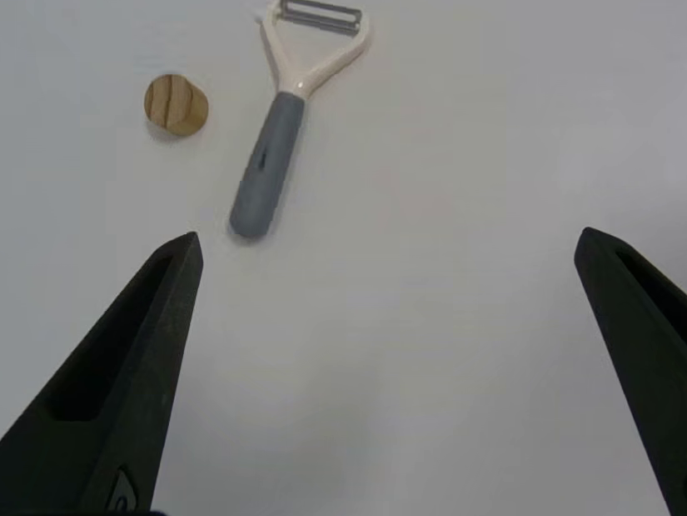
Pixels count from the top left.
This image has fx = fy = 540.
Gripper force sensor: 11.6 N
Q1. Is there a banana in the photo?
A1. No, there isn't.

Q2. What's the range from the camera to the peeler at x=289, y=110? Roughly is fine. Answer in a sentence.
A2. The estimated depth of the peeler at x=289, y=110 from the camera is 0.31 metres.

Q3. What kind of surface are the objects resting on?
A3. They are resting on a plain, smooth, whitish surface.

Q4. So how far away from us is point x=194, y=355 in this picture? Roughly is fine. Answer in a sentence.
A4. In this image, the depth of point x=194, y=355 is roughly 0.33 metres.

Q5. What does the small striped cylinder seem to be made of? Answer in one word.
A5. Wood

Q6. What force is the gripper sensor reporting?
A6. The gripper force sensor reports 11.6 N.

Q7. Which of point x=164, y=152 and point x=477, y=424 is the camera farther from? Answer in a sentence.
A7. As for point x=164, y=152 and point x=477, y=424, the farther away is point x=164, y=152.

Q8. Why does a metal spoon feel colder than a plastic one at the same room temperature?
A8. Metal conducts heat away from your hand faster than plastic does.

